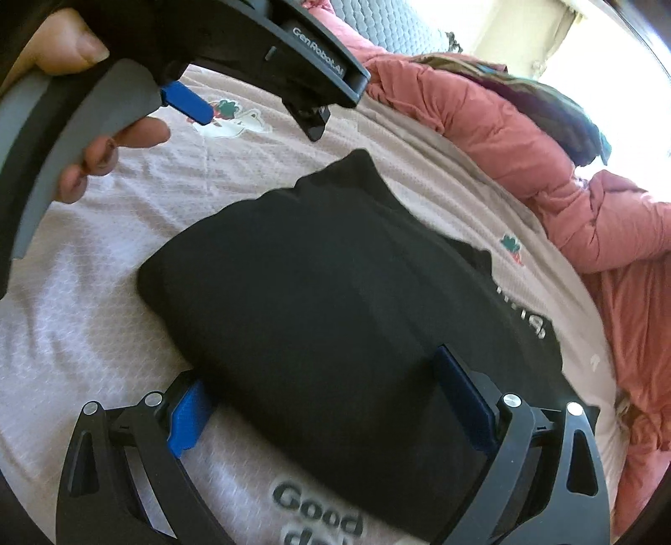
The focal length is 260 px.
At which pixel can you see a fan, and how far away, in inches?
No fan in this image

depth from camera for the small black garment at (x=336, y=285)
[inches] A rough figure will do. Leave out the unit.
5

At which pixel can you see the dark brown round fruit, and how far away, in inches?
Not found

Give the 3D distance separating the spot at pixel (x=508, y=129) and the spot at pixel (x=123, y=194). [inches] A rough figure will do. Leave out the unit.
22

